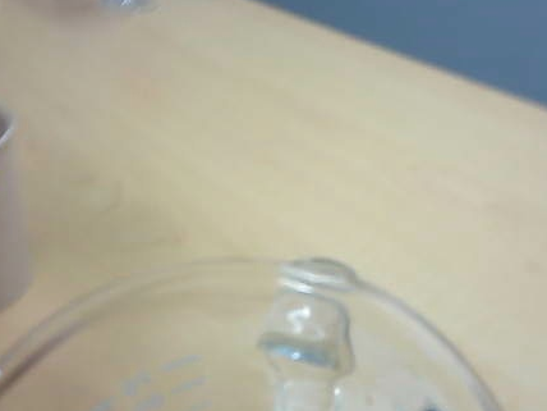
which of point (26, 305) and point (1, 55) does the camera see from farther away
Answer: point (1, 55)
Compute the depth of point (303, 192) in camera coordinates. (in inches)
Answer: 16.0 inches
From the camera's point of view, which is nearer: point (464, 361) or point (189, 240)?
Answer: point (464, 361)
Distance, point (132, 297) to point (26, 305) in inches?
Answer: 2.1 inches
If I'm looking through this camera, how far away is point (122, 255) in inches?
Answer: 13.7 inches
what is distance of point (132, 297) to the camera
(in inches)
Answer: 12.5 inches
